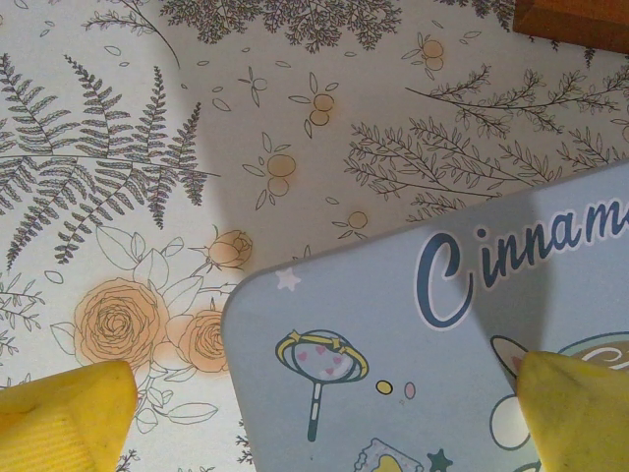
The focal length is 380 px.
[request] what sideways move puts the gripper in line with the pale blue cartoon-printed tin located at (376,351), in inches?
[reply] 0.5 inches to the right
